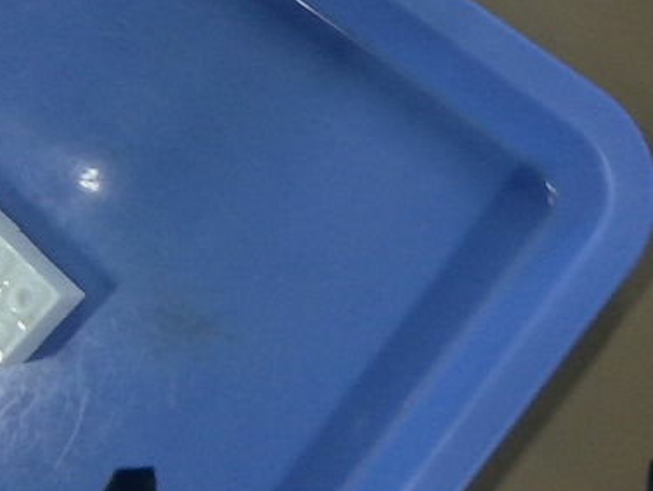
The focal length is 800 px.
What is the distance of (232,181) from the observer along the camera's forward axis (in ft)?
0.886

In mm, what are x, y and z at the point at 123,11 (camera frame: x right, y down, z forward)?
(-71, -82, 276)

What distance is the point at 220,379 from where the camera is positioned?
0.269m

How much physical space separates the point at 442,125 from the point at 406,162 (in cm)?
1.7

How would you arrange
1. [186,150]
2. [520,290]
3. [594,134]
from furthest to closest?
[186,150], [520,290], [594,134]

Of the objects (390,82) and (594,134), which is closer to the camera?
(594,134)

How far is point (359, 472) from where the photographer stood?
0.262 metres

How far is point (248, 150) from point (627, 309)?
5.28 inches

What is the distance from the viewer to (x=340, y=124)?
26.6cm

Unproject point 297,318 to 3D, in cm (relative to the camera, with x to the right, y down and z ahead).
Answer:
(-1.0, 2.4, 26.7)

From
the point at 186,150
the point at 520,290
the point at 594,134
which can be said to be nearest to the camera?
the point at 594,134

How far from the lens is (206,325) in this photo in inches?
10.63

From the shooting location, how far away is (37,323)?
25.9cm

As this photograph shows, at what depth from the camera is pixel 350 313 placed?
0.868ft

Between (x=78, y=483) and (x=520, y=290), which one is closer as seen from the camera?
(x=520, y=290)

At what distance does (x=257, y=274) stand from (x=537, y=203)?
95 millimetres

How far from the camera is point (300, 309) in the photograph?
0.267 meters

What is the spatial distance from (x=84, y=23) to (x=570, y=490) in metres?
0.225

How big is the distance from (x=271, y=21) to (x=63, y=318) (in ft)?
0.400

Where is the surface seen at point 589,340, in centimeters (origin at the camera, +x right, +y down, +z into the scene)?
(8.4, 3.0, 25.7)

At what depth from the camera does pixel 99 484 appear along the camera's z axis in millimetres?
273

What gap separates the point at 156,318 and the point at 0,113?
9.1cm

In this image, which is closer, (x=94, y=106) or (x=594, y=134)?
(x=594, y=134)
